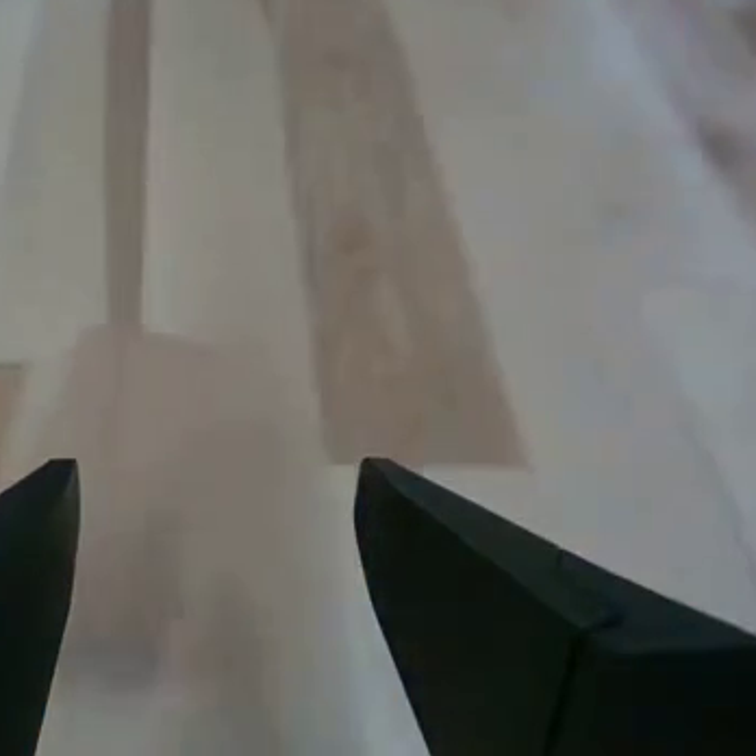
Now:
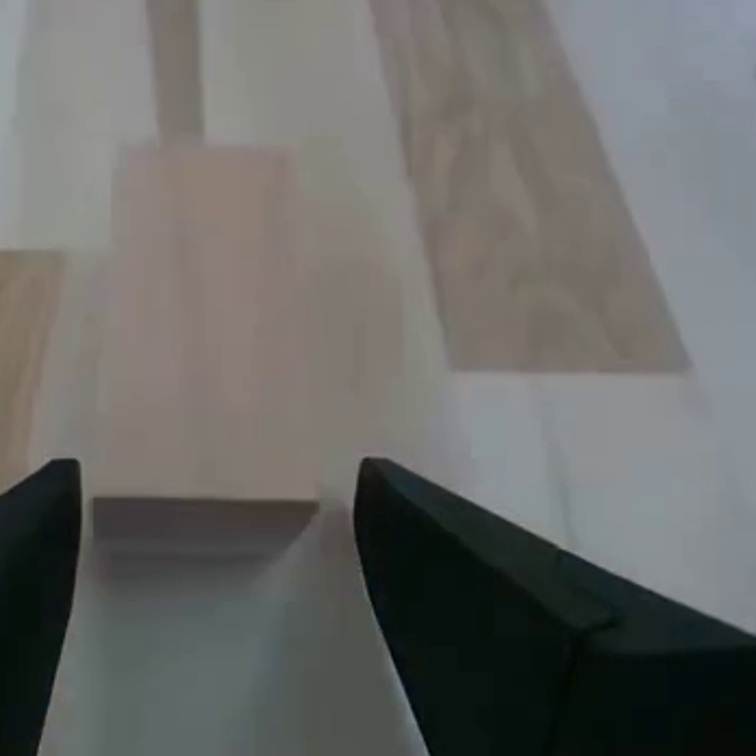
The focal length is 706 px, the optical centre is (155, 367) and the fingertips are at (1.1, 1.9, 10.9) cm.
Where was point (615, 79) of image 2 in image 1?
[487, 216]
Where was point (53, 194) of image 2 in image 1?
[16, 317]
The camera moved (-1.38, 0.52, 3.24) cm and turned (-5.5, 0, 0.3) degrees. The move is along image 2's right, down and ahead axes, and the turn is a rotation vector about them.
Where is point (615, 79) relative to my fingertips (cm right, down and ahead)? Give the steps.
In image 1: (487, 216)
Lens distortion: small
Corrected for the turn = (487, 216) rotated by (5.5, 0, -0.3) degrees = (495, 142)
Shift in x = 495 - 615 = -120 px
Pixels from centre = 495 - 155 = 340 px
Depth = (focal length · move right - pixels from centre · move ahead) / shift = (706 · (-1.38) - 340 · 3.24) / (-120) = (-974.28 - 1101.6) / (-120) = -2075.88 / (-120) = 17.3 cm
Right of the camera ≈ 11.5 cm
Down from the camera ≈ -7.1 cm
Offset = (right, down, depth) - fingertips = (11.5, -7.1, 17.3) - (1.1, 1.9, 10.9) = (10.4, -9.0, 6.4) cm
Between the fingers? no
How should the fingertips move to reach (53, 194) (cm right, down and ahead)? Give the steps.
In image 1: (16, 317)
Lens distortion: small
Corrected for the turn = (16, 317) rotated by (5.5, 0, -0.3) degrees = (14, 249)
Shift in y = 249 - 194 = 55 px
Pixels from centre = 249 - 367 = -118 px
Depth = (focal length · move down - pixels from centre · move ahead) / shift = (706 · 0.52 - (-118) · 3.24) / 55 = (367.12 - (-382.32)) / 55 = 749.44 / 55 = 13.6 cm
Right of the camera = (x - centre x) · depth / focal length = (53 - 155) · 13.6 / 706 = -2.0 cm
Down from the camera = (y - centre y) · depth / focal length = (194 - 367) · 13.6 / 706 = -3.3 cm
Offset = (right, down, depth) - fingertips = (-2.0, -3.3, 13.6) - (1.1, 1.9, 10.9) = (-3.1, -5.2, 2.7) cm
Between the fingers? no
